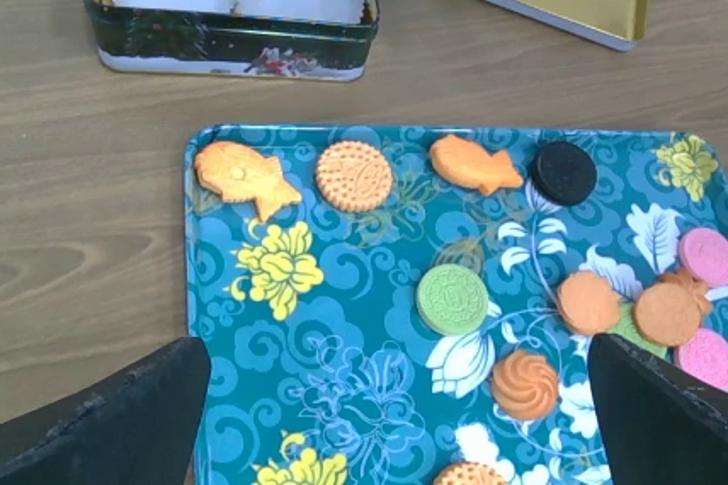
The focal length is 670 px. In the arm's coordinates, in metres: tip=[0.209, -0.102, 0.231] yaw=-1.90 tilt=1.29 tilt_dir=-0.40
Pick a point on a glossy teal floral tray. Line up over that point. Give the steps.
Glossy teal floral tray: pixel (339, 404)
Spot straight below the gripper: (300, 465)
Gap right in the image ≈ 0.019 m
Gap up in the image ≈ 0.033 m
Image right, in the arm's axes = (cos(yaw), sin(yaw)) = (cos(-1.90), sin(-1.90)) = (-0.323, -0.946)
Image up, in the arm's axes = (-sin(yaw), cos(yaw)) = (0.946, -0.323)
Move = gap right × image right + gap up × image up = 0.019 × (-0.323, -0.946) + 0.033 × (0.946, -0.323) = (0.025, -0.029) m
New position = tip + move = (0.209, -0.102) + (0.025, -0.029) = (0.234, -0.131) m
Distance to move = √(0.025² + (-0.029)²) = 0.038 m
Lined up before the move (within 0.02 m)? 0.038 ≥ 0.02, so no
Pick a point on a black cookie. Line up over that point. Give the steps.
Black cookie: pixel (562, 172)
Spot straight below the gripper: (300, 465)
Gap right in the image ≈ 0.162 m
Gap up in the image ≈ 0.193 m
Image right, in the arm's axes = (cos(yaw), sin(yaw)) = (cos(-1.90), sin(-1.90)) = (-0.323, -0.946)
Image up, in the arm's axes = (-sin(yaw), cos(yaw)) = (0.946, -0.323)
Move = gap right × image right + gap up × image up = 0.162 × (-0.323, -0.946) + 0.193 × (0.946, -0.323) = (0.130, -0.216) m
New position = tip + move = (0.209, -0.102) + (0.130, -0.216) = (0.339, -0.318) m
Distance to move = √(0.130² + (-0.216)²) = 0.252 m
Lined up before the move (within 0.02 m)? 0.252 ≥ 0.02, so no
